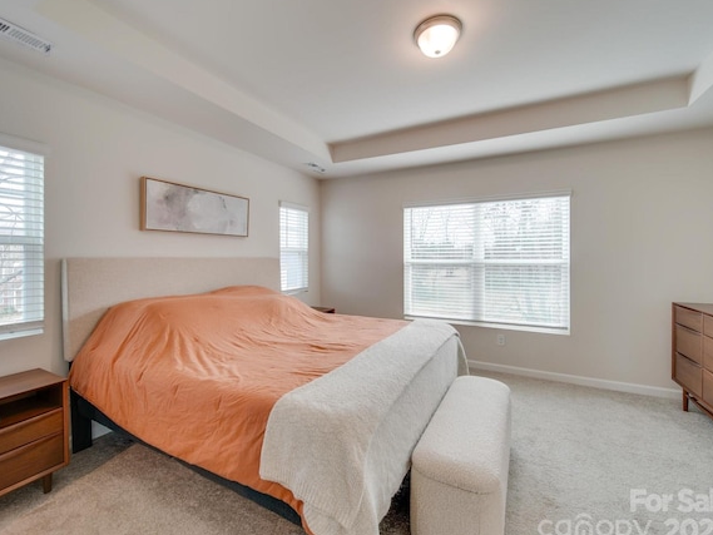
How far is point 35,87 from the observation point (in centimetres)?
203

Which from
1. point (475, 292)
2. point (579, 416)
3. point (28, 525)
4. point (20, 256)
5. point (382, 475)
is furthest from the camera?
point (475, 292)

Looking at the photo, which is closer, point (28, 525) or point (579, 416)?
point (28, 525)

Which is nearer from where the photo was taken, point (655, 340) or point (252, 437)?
point (252, 437)

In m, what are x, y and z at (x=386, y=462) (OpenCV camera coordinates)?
(0.13, 0.82, 1.38)

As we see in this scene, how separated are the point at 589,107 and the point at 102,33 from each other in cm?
341

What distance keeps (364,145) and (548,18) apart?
83.8 inches

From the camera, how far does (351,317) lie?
3.26 m

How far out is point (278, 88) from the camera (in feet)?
8.33

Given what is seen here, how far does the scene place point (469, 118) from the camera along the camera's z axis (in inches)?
121

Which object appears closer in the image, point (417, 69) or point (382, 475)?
point (382, 475)

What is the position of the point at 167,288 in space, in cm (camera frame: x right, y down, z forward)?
(-159, 18, 275)

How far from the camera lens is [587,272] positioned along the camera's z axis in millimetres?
3278

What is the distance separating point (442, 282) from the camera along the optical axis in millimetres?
4036

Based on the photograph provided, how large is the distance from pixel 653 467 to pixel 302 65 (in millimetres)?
3458

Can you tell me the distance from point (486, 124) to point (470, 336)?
2.32m

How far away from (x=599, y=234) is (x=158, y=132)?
165 inches

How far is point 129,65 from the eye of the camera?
1.93 metres

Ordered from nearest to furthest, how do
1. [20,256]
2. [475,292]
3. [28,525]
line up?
[28,525]
[20,256]
[475,292]

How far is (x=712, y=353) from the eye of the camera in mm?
2304

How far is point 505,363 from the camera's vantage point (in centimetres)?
368

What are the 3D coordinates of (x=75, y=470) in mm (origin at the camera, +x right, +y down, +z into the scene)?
(-1726, 1247, 2033)

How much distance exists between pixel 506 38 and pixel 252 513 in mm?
3042
